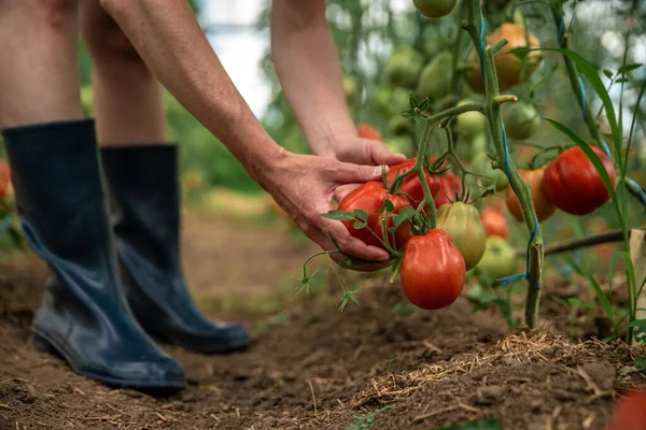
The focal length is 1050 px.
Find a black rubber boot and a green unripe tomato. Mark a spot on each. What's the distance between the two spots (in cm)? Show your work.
Black rubber boot: pixel (157, 249), depth ≈ 181.2 cm
Green unripe tomato: pixel (464, 230), depth ≈ 123.9 cm
Offset across the image ≈ 45.4 cm
Depth offset = 181.2 - 123.9 = 57.3 cm
Distance = √(offset across the image² + depth offset²) = √(45.4² + 57.3²) = 73.1 cm
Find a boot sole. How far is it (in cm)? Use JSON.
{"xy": [118, 383], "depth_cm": 143.7}
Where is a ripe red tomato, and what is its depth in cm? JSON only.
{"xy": [432, 270], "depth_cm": 117.8}
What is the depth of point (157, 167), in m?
1.785
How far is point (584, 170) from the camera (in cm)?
130.9
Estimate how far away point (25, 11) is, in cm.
144.0
